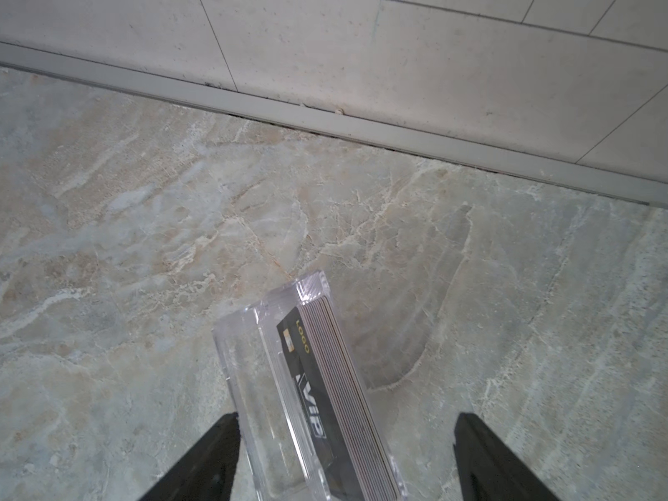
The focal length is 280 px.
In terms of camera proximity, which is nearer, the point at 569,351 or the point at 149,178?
the point at 569,351

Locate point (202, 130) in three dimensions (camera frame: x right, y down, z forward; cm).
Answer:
(-10.9, -9.3, 24.7)

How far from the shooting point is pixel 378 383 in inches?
7.13

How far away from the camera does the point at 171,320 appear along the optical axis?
0.20 meters

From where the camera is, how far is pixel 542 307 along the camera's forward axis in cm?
18.8

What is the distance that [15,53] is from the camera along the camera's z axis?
290mm

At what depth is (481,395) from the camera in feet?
0.57

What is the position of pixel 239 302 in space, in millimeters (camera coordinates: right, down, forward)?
(-67, 36, 203)

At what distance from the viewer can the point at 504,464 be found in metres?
0.06

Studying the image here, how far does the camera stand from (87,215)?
231 millimetres

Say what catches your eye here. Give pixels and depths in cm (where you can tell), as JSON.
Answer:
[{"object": "clear plastic box", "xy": [254, 390]}, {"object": "credit cards", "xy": [312, 399], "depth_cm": 13.4}]

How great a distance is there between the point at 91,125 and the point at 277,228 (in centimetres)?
18.6

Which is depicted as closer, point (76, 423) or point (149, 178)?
point (76, 423)

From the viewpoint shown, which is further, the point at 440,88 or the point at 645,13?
the point at 440,88

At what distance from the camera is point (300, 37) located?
0.719 ft

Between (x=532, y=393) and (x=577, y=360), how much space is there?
3.8cm

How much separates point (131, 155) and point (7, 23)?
180 mm

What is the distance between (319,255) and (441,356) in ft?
0.35
